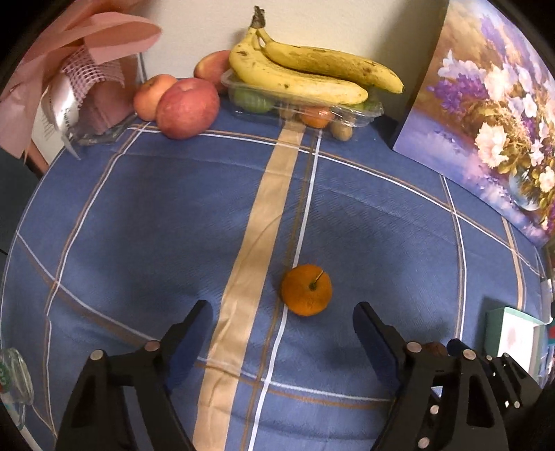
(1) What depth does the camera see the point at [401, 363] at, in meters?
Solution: 0.064 m.
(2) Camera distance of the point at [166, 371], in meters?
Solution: 0.060 m.
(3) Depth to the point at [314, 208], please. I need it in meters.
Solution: 0.183 m.
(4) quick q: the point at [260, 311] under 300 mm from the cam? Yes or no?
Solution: Yes.
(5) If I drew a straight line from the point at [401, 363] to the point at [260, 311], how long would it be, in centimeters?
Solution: 10.2 cm.
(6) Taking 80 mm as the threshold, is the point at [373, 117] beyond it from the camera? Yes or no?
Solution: Yes.
